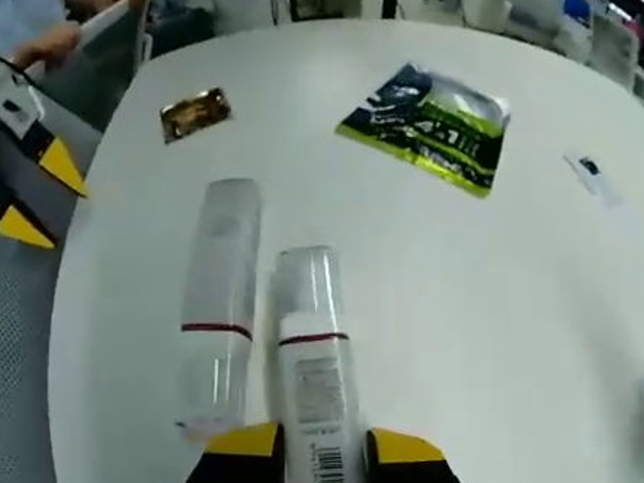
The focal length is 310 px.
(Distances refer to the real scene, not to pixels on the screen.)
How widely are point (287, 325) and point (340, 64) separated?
0.906 feet

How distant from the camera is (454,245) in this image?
16.2 cm

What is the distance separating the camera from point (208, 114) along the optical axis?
0.239m

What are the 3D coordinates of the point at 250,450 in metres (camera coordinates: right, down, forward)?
(-0.022, 0.063, 0.076)

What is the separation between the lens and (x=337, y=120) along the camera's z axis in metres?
0.223

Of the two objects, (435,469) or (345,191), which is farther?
(345,191)

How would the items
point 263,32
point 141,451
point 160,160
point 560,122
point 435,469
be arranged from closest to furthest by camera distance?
point 435,469 → point 141,451 → point 160,160 → point 560,122 → point 263,32

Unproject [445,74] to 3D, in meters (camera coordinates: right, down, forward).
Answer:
(0.129, -0.182, 0.276)

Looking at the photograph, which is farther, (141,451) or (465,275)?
(465,275)

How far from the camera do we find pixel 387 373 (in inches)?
4.98

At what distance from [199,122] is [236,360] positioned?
205 mm

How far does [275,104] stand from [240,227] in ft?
0.501

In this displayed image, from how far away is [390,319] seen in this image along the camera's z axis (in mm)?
140

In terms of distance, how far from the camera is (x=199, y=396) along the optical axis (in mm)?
98

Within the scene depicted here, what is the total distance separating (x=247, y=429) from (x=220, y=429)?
0.016m

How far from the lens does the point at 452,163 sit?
0.640 ft

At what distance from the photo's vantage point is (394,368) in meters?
0.128

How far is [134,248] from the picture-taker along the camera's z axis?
0.549ft

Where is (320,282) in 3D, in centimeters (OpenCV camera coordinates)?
(-0.1, 1.6, 11.9)

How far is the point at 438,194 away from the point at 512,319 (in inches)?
3.44

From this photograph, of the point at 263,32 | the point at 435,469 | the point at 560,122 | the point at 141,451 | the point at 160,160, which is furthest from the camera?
the point at 263,32

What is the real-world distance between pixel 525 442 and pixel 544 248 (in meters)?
0.120

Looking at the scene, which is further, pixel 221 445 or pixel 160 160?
pixel 160 160
